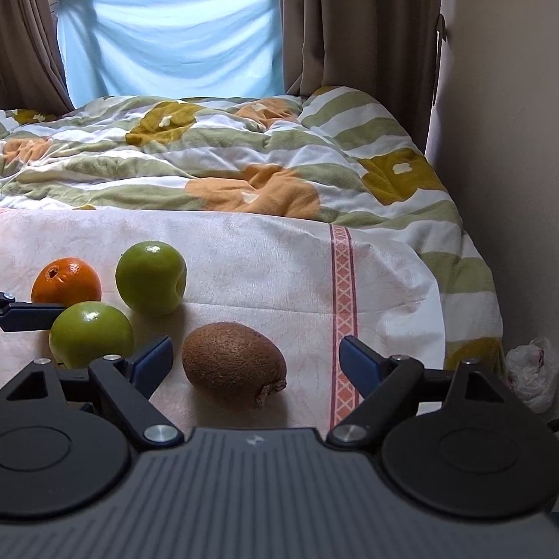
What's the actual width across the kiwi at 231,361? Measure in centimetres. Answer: 4.4 centimetres
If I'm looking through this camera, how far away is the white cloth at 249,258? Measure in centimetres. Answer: 27.3 centimetres
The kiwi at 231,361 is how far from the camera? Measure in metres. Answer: 0.162 metres
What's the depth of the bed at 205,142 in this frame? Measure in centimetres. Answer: 77.2 centimetres
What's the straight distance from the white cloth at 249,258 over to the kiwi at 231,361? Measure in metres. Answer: 0.125 metres
